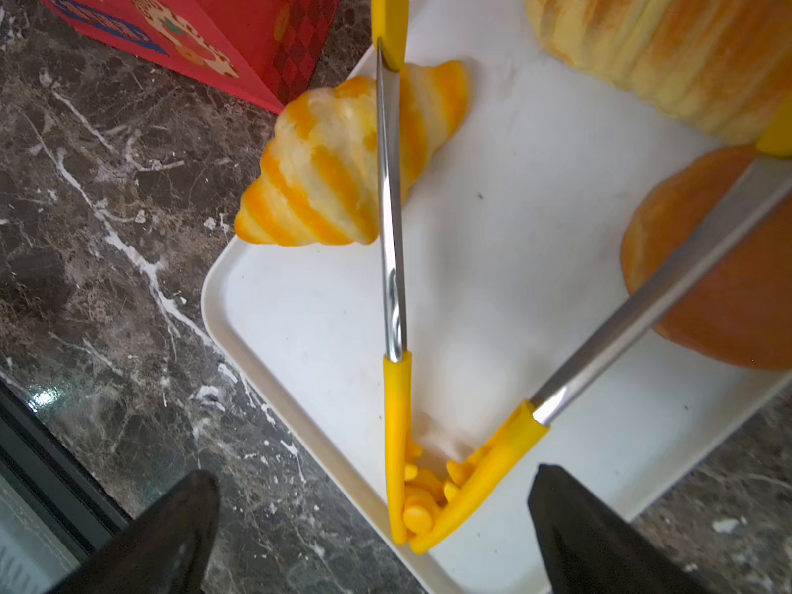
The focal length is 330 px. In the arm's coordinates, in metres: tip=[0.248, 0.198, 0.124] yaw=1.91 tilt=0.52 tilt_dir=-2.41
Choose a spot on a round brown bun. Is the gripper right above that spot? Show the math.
Round brown bun: at (767, 312)
Spot straight below the gripper: (409, 404)
Error right in the image ≈ 0.151 m
Error up in the image ≈ 0.046 m
Image right, in the arm's axes = (cos(yaw), sin(yaw)) = (cos(1.91), sin(1.91)) = (-0.333, 0.943)
Image up, in the arm's axes = (-sin(yaw), cos(yaw)) = (-0.943, -0.333)
Move = error right × image right + error up × image up = 0.151 × (-0.333, 0.943) + 0.046 × (-0.943, -0.333) = (-0.094, 0.127) m
New position = tip + move = (0.248, 0.198) + (-0.094, 0.127) = (0.154, 0.325) m
Distance to move = √((-0.094)² + 0.127²) = 0.158 m
Lined up (within 0.02 m)? 0.158 ≥ 0.02, so no
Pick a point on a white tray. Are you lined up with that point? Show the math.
White tray: at (530, 192)
Spot straight below the gripper: (409, 404)
Error right in the image ≈ 0.065 m
Error up in the image ≈ 0.109 m
Image right, in the arm's axes = (cos(yaw), sin(yaw)) = (cos(1.91), sin(1.91)) = (-0.333, 0.943)
Image up, in the arm's axes = (-sin(yaw), cos(yaw)) = (-0.943, -0.333)
Move = error right × image right + error up × image up = 0.065 × (-0.333, 0.943) + 0.109 × (-0.943, -0.333) = (-0.124, 0.025) m
New position = tip + move = (0.248, 0.198) + (-0.124, 0.025) = (0.124, 0.223) m
Distance to move = √((-0.124)² + 0.025²) = 0.126 m
Lined up (within 0.02 m)? 0.126 ≥ 0.02, so no
